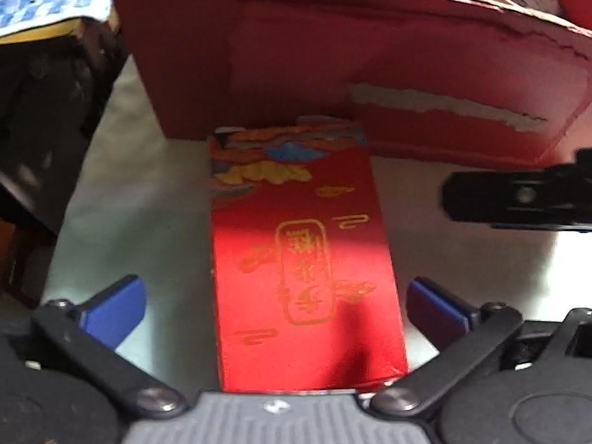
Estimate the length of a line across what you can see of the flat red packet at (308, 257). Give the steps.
True size ≈ 8.1 cm
Edges: (211, 265), (389, 251)
Apparent size = √((389 − 211)² + (265 − 251)²) = 179 px
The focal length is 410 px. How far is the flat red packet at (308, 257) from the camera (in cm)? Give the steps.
Depth = focal length × true size / apparent size = 410 × 8.1 / 179 = 18.6 cm
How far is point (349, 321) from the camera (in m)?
0.168
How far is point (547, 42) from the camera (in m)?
0.146
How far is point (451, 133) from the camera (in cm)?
22.1
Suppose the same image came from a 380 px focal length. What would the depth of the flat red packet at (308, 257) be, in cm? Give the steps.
Depth = focal length × true size / apparent size = 380 × 8.1 / 179 = 17.2 cm
